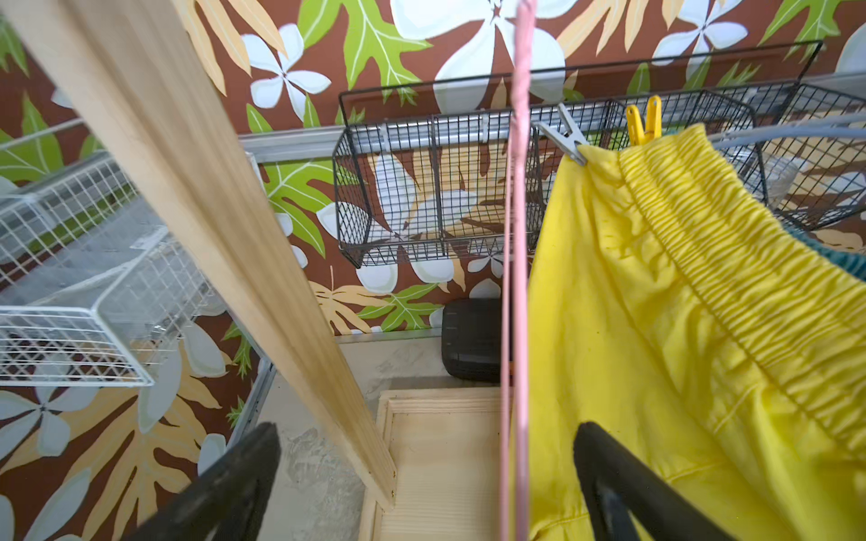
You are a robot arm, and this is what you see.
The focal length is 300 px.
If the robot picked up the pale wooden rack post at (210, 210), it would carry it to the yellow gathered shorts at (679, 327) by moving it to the right in the frame.
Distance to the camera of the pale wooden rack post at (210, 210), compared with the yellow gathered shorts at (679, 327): closer.
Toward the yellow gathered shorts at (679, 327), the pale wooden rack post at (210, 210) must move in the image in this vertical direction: down.
